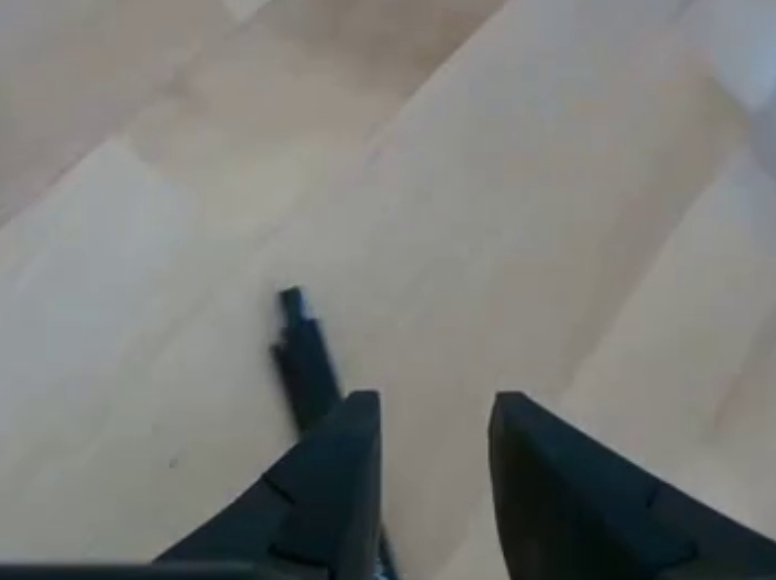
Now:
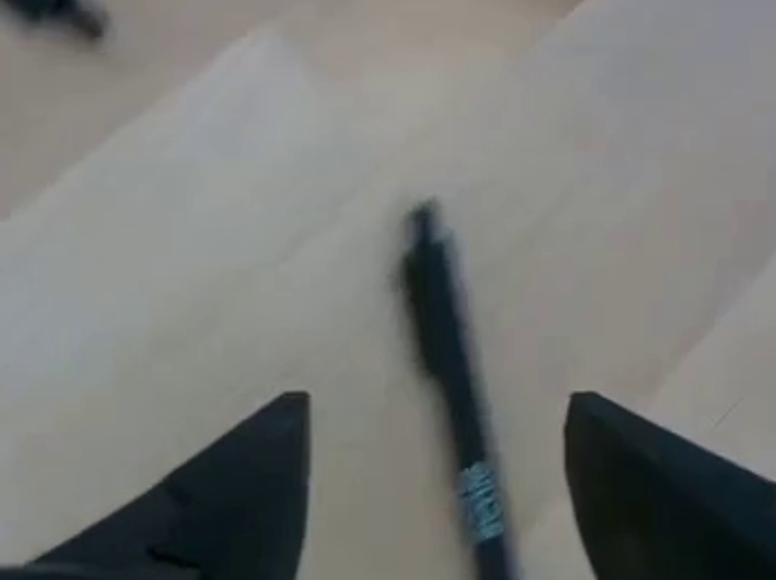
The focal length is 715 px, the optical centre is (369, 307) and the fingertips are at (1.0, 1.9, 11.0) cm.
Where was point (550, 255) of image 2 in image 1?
[418, 322]
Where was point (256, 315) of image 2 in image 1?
[134, 410]
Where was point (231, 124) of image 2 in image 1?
[93, 230]
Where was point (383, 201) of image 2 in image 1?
[251, 286]
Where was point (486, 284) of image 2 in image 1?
[357, 361]
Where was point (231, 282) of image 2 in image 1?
[107, 381]
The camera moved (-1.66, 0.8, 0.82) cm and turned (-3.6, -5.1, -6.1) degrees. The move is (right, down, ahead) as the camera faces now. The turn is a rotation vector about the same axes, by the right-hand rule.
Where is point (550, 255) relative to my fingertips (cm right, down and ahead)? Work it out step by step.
Same point in image 1: (418, 322)
Lens distortion: small
Without the rotation = (418, 322) rotated by (3.6, 5.1, 6.1) degrees = (483, 286)
Disparity in x = 483 - 550 = -67 px
Pixels from centre = 483 - 369 = 114 px
Depth = (focal length × move right - pixels from centre × move ahead) / disparity = (715 × (-1.66) - 114 × 0.82) / (-67) = (-1186.9 - 93.48) / (-67) = -1280.38 / (-67) = 19.1 cm
Right of the camera = (x - centre x) × depth / focal length = (550 - 369) × 19.1 / 715 = 4.8 cm
Down from the camera = (y - centre y) × depth / focal length = (255 - 307) × 19.1 / 715 = -1.4 cm
From the fingertips = (right, down, depth) - fingertips = (4.8, -1.4, 19.1) - (1.0, 1.9, 11.0) = (3.8, -3.3, 8.1) cm
Between the fingers? no
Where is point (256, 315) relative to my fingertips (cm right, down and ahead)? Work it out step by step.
Same point in image 1: (134, 410)
Lens distortion: small
Without the rotation = (134, 410) rotated by (3.6, 5.1, 6.1) degrees = (197, 341)
Disparity in x = 197 - 256 = -59 px
Pixels from centre = 197 - 369 = -172 px
Depth = (focal length × move right - pixels from centre × move ahead) / disparity = (715 × (-1.66) - (-172) × 0.82) / (-59) = (-1186.9 - (-141.04)) / (-59) = -1045.86 / (-59) = 17.7 cm
Right of the camera = (x - centre x) × depth / focal length = (256 - 369) × 17.7 / 715 = -2.8 cm
Down from the camera = (y - centre y) × depth / focal length = (315 - 307) × 17.7 / 715 = 0.2 cm
From the fingertips = (right, down, depth) - fingertips = (-2.8, 0.2, 17.7) - (1.0, 1.9, 11.0) = (-3.8, -1.7, 6.7) cm
Between the fingers? no
